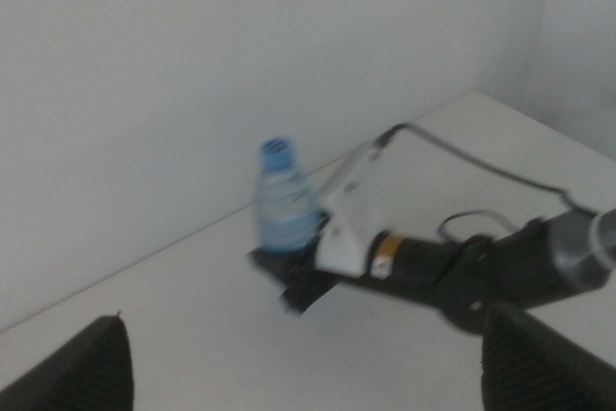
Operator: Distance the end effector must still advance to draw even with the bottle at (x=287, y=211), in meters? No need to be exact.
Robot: 0.38
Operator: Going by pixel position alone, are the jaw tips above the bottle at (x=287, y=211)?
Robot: no
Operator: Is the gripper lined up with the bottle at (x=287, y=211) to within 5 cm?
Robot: no
